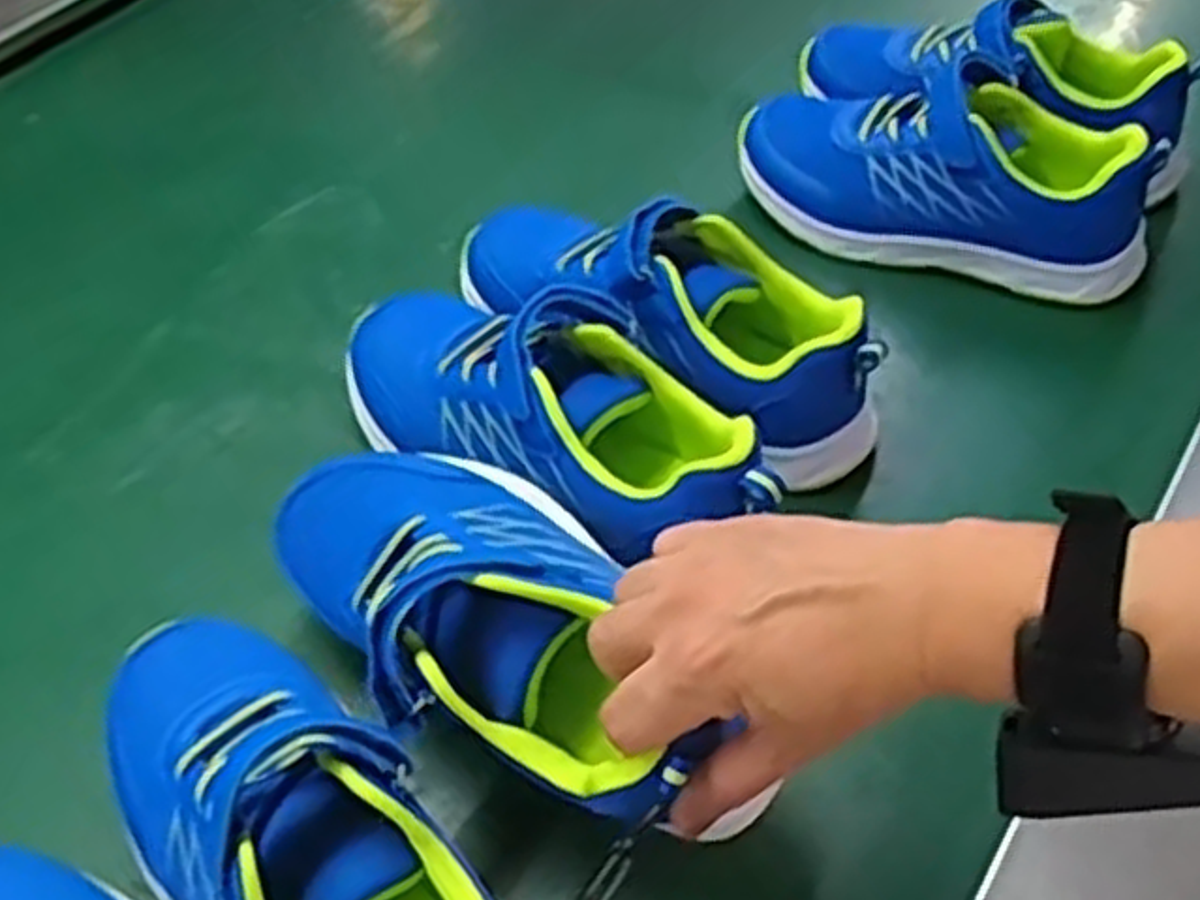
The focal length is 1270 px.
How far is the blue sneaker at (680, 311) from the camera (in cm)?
63.0
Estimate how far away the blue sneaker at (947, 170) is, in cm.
72.0
